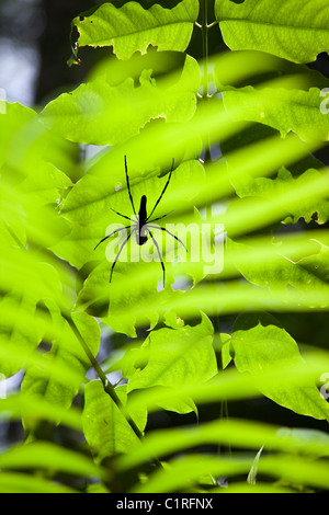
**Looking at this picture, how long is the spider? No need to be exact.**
The length of the spider is about 15 centimetres.

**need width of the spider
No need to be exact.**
The estimated width of the spider is 9 centimetres.

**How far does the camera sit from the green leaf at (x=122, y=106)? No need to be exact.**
In camera coordinates, the green leaf at (x=122, y=106) has a depth of 72 centimetres.

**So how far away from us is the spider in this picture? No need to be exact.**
In camera coordinates, the spider has a depth of 76 centimetres.

